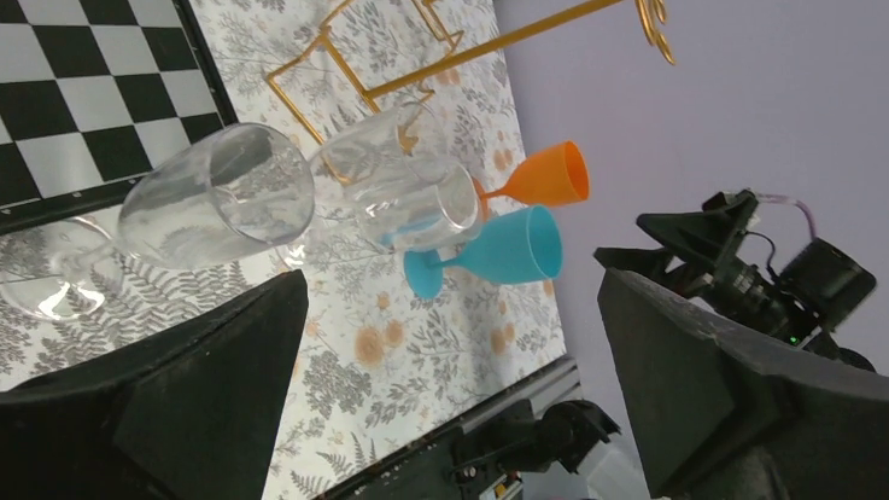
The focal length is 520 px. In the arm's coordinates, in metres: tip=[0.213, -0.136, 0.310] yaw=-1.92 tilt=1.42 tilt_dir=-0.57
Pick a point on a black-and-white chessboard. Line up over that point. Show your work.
Black-and-white chessboard: at (83, 94)
Going straight down, the gripper lands at: (53, 365)
Gap right in the picture ≈ -0.033 m (measured in the arm's xy plane; from this camera angle, the point appears right of the landing spot)
Gap up in the picture ≈ 0.170 m
Picture right, in the arm's axes = (cos(yaw), sin(yaw)) = (cos(-1.92), sin(-1.92)) = (-0.342, -0.940)
Picture up, in the arm's axes = (-sin(yaw), cos(yaw)) = (0.940, -0.342)
Move = gap right * picture right + gap up * picture up = -0.033 * (-0.342, -0.940) + 0.170 * (0.940, -0.342) = (0.171, -0.027) m
Target = tip + move = (0.213, -0.136) + (0.171, -0.027) = (0.384, -0.163) m
Length of the move = sqrt(0.171^2 + (-0.027)^2) = 0.173 m
Lined up already (within 0.02 m)? 0.173 >= 0.02, so no
